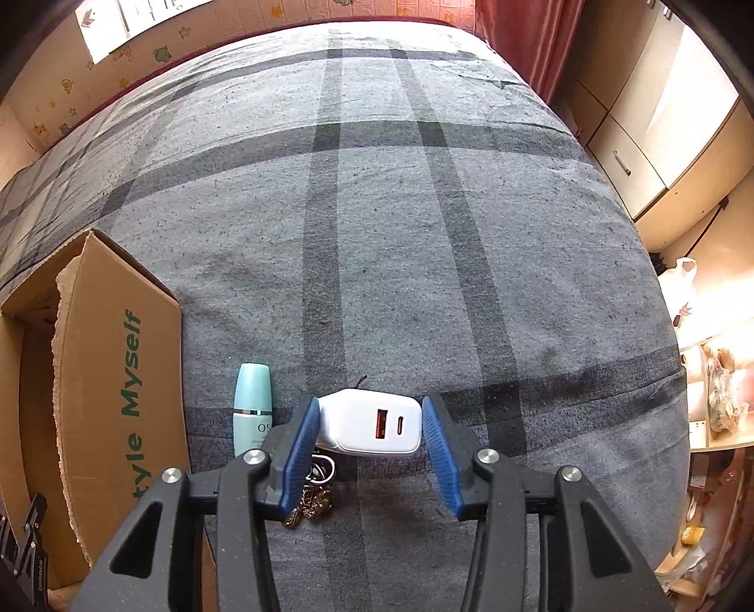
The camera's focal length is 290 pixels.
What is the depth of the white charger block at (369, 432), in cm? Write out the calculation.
Real size ≈ 2.6 cm
Endpoints: (368, 456), (371, 390)
Apparent size = sqrt((371 - 368)^2 + (456 - 390)^2) = 66 px
Depth = focal length * real size / apparent size = 290 * 2.6 / 66 = 11.4 cm
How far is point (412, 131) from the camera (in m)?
0.265
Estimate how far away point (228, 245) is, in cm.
21.7
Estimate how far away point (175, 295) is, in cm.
20.4
